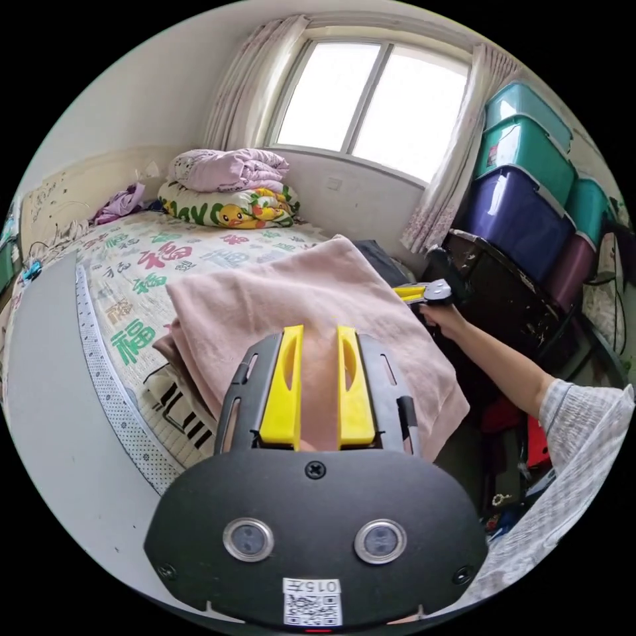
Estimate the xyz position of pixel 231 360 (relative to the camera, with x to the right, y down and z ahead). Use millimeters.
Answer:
(-90, 38, 173)

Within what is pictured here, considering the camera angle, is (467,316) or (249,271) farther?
(467,316)

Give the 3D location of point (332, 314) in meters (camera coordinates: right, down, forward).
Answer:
(0.015, -0.011, 0.227)

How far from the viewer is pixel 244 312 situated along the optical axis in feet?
0.644

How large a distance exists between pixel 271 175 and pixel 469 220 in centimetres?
118.4

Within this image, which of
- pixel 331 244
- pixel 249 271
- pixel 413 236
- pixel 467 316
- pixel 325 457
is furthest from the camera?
pixel 413 236

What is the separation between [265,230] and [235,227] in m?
0.188

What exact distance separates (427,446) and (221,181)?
128.4 centimetres

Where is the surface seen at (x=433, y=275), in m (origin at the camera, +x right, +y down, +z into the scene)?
(0.709, -0.296, 1.023)

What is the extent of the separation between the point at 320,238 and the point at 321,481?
50.14 inches

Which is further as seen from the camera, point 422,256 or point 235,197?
point 422,256

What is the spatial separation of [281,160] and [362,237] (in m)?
0.811

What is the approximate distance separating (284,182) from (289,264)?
4.746ft

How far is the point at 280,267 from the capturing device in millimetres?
277

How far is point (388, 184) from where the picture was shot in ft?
3.340

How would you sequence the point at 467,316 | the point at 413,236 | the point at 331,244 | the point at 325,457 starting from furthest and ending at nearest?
the point at 413,236 > the point at 467,316 > the point at 331,244 > the point at 325,457

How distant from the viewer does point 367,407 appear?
0.071 m

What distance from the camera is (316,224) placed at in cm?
136.8

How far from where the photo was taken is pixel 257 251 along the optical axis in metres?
0.733

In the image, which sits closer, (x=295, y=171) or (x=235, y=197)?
(x=235, y=197)

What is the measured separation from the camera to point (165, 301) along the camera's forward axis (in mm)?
377

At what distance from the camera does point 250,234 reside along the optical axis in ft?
2.921

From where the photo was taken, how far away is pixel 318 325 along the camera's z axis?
0.207 m
